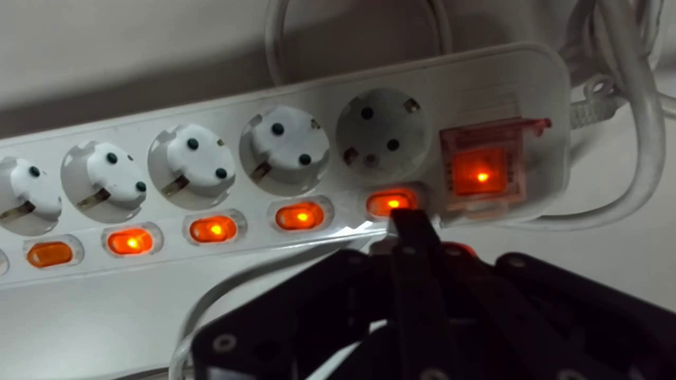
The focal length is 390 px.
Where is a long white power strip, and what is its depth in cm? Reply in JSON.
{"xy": [322, 143], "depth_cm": 17.6}
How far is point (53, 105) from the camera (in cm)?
20.7
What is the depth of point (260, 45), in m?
0.198
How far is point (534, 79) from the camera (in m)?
0.148
